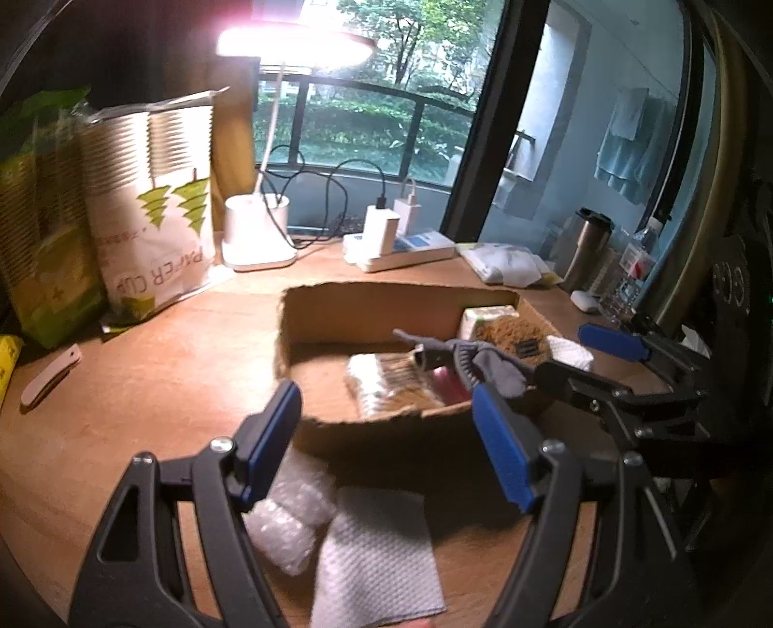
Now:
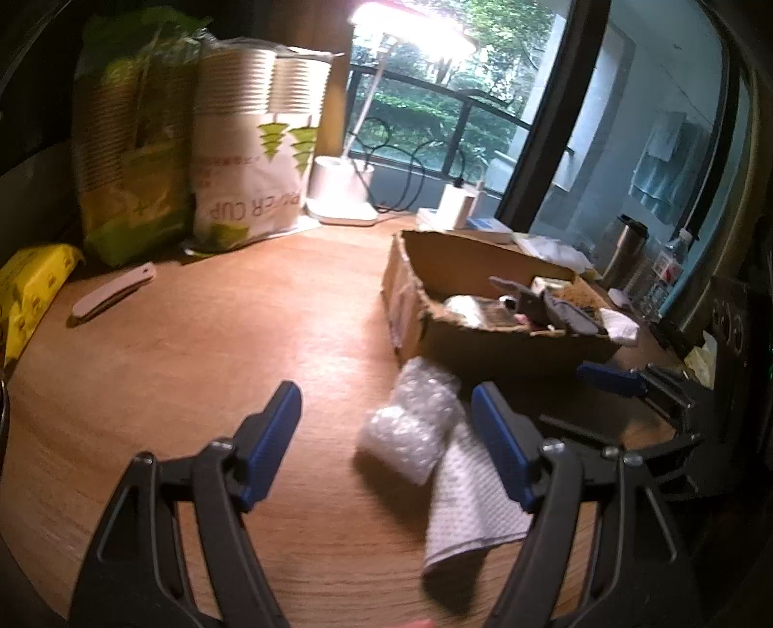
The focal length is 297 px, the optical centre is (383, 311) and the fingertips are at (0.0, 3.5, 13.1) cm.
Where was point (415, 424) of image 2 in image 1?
[282, 522]
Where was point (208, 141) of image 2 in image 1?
[98, 221]
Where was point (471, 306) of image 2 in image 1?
[372, 367]
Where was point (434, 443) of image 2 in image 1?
[302, 540]
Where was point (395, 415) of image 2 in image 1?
[267, 510]
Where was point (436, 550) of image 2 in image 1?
out of view
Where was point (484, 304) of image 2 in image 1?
[389, 363]
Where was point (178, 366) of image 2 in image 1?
[101, 452]
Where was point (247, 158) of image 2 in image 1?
[134, 232]
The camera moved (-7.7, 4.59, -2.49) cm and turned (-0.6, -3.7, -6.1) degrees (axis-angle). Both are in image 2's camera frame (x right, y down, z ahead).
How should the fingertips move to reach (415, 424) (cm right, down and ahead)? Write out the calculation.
Match in image 1: (282, 522)
Lens distortion: too large to triangulate
Depth by eye ≈ 15.6 cm
Right of the camera ≈ 1.8 cm
Down from the camera ≈ 6.3 cm
From the fingertips = (right, down, depth) − fingertips = (1.8, 6.3, 15.6) − (0.0, 3.5, 13.1) = (1.8, 2.8, 2.5) cm
Between the fingers? no
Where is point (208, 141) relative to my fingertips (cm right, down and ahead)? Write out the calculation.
Match in image 1: (98, 221)
Lens distortion: too large to triangulate
Depth by eye ≈ 20.3 cm
Right of the camera ≈ -15.9 cm
Down from the camera ≈ -15.5 cm
From the fingertips = (right, down, depth) − fingertips = (-15.9, -15.5, 20.3) − (0.0, 3.5, 13.1) = (-15.9, -19.0, 7.2) cm
Between the fingers? no
